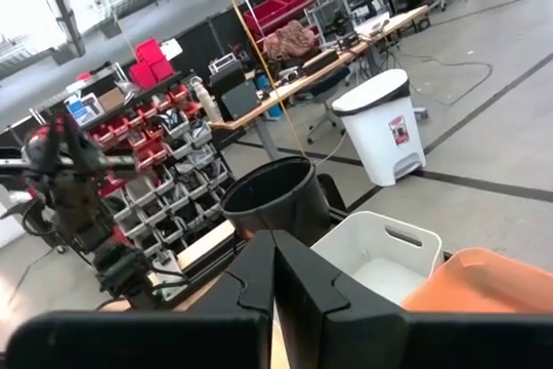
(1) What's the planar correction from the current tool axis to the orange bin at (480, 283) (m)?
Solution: The gripper should go 0.246 m right and 0.162 m down.
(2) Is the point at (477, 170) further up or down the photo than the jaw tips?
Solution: The point at (477, 170) is further up in the photo.
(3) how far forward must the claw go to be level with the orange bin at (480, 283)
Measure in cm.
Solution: Around 19.2 cm to go.
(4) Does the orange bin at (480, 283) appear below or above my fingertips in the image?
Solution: In the image, the orange bin at (480, 283) is below the fingertips.
